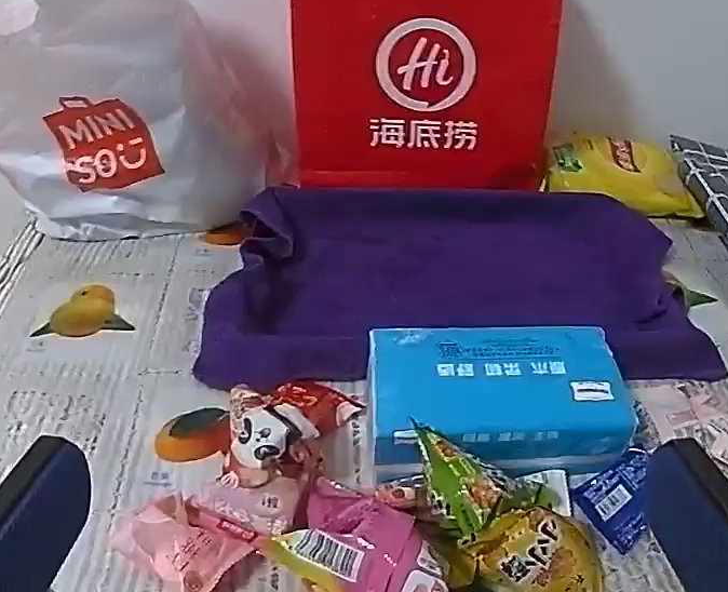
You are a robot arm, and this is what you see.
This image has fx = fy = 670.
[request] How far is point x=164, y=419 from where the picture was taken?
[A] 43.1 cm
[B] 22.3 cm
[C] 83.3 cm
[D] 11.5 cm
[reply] A
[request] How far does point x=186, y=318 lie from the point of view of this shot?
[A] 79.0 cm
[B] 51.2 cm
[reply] B
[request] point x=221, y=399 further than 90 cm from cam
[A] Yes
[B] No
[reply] B
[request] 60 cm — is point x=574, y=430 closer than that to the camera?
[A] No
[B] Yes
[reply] B
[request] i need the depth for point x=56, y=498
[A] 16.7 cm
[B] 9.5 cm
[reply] B
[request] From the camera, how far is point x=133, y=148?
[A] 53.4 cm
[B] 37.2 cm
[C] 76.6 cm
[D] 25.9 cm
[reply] A
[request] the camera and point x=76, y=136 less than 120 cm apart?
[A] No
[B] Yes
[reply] B
